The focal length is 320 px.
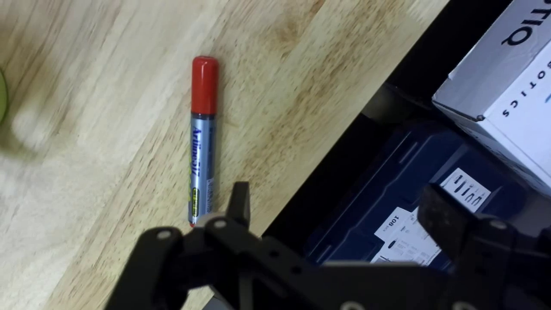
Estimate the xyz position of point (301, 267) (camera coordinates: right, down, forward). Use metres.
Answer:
(0.007, 0.030, 0.087)

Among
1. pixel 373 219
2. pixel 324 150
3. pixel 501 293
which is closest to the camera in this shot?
pixel 501 293

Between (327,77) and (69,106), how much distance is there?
181 mm

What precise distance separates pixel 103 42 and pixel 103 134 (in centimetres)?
6.3

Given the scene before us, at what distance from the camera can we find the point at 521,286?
0.369ft

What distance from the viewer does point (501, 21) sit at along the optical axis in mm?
467

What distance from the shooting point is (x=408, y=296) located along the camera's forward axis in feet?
0.275

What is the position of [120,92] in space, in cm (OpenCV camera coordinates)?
(-10.7, -4.4, 21.6)

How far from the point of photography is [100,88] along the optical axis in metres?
0.213

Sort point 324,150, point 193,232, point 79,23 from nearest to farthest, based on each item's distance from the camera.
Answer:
point 193,232, point 79,23, point 324,150

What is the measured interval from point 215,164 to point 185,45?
8.8 centimetres

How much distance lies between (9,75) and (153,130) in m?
0.093

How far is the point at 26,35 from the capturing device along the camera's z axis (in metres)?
0.196

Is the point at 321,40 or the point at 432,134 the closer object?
the point at 321,40

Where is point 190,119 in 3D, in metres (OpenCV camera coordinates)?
(-0.063, -0.027, 0.229)

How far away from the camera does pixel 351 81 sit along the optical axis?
0.768 ft

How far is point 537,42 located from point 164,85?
46.4 centimetres

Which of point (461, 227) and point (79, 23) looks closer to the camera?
point (461, 227)

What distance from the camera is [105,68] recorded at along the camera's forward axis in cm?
20.9

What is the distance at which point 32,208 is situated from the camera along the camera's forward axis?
0.791ft

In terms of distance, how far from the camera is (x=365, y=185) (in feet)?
1.873

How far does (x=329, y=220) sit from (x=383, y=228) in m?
0.098

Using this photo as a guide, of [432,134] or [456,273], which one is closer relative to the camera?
[456,273]
